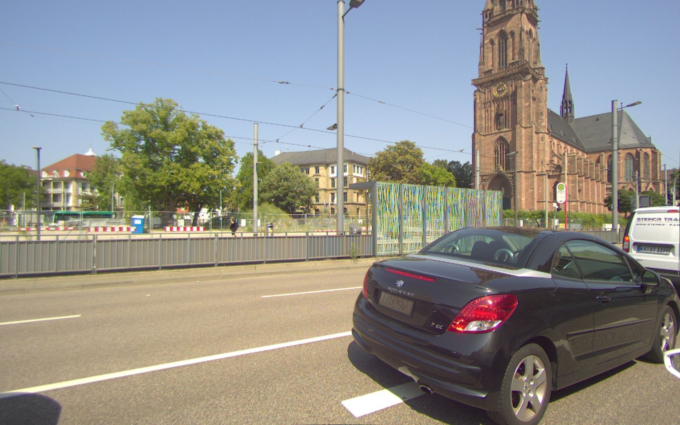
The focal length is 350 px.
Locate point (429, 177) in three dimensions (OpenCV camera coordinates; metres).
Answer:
(18.15, -7.57, 72.87)

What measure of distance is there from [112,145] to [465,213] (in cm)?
5922

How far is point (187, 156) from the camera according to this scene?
63.4 m

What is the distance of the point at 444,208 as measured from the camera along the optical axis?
14.5 m

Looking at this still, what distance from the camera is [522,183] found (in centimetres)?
7295

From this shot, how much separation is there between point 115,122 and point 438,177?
57.4 metres

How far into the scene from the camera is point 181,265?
9659mm

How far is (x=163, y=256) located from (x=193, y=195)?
197 feet

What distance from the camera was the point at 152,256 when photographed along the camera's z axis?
9.19 m

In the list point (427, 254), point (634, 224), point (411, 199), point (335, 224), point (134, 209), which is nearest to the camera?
point (427, 254)

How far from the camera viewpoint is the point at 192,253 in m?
9.65

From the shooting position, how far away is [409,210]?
13596 millimetres

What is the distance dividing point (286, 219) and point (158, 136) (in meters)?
28.6

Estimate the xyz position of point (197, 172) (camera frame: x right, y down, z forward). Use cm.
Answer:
(-2309, -650, 5545)

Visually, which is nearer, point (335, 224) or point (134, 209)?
point (335, 224)

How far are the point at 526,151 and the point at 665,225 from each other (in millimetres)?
74157

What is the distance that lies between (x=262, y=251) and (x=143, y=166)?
50.6m

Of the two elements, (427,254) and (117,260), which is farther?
(117,260)

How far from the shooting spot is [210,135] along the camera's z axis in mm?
63821

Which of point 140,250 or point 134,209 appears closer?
point 140,250

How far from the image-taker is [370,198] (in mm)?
12759

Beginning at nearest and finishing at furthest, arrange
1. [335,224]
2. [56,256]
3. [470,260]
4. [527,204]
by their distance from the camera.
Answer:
1. [470,260]
2. [56,256]
3. [335,224]
4. [527,204]

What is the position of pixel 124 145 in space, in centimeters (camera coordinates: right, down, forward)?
(-3358, -1024, 5357)
